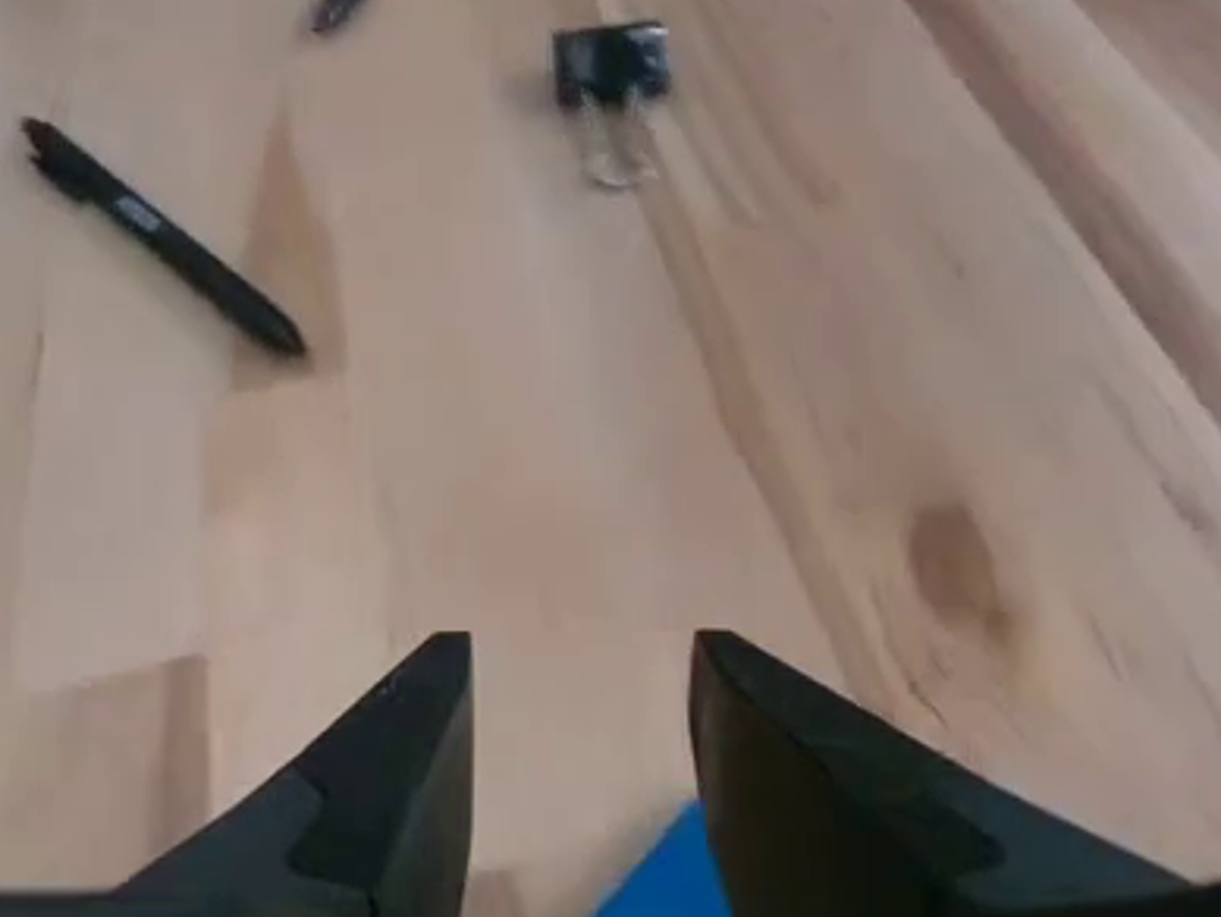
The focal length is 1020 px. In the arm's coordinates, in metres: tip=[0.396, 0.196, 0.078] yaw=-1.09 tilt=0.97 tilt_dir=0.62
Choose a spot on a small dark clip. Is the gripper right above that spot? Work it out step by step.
Small dark clip: at (610, 58)
Spot straight below the gripper: (652, 864)
Offset right in the picture ≈ 0.007 m (measured in the arm's xy plane; from this camera angle, the point appears left of the landing spot)
Offset up in the picture ≈ 0.219 m
Picture right, in the arm's axes = (cos(yaw), sin(yaw)) = (cos(-1.09), sin(-1.09)) = (0.462, -0.887)
Picture up, in the arm's axes = (-sin(yaw), cos(yaw)) = (0.887, 0.462)
Move = offset right * picture right + offset up * picture up = 0.007 * (0.462, -0.887) + 0.219 * (0.887, 0.462) = (0.197, 0.095) m
Target = tip + move = (0.396, 0.196) + (0.197, 0.095) = (0.593, 0.291) m
Distance to move = sqrt(0.197^2 + 0.095^2) = 0.219 m
Lined up (within 0.02 m)? 0.219 >= 0.02, so no
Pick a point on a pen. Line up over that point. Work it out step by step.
Pen: at (80, 177)
Spot straight below the gripper: (652, 864)
Offset right in the picture ≈ -0.150 m
Offset up in the picture ≈ 0.199 m
Picture right, in the arm's axes = (cos(yaw), sin(yaw)) = (cos(-1.09), sin(-1.09)) = (0.462, -0.887)
Picture up, in the arm's axes = (-sin(yaw), cos(yaw)) = (0.887, 0.462)
Move = offset right * picture right + offset up * picture up = -0.150 * (0.462, -0.887) + 0.199 * (0.887, 0.462) = (0.107, 0.225) m
Target = tip + move = (0.396, 0.196) + (0.107, 0.225) = (0.503, 0.421) m
Distance to move = sqrt(0.107^2 + 0.225^2) = 0.249 m
Lined up before the move (within 0.02 m)? 0.249 >= 0.02, so no
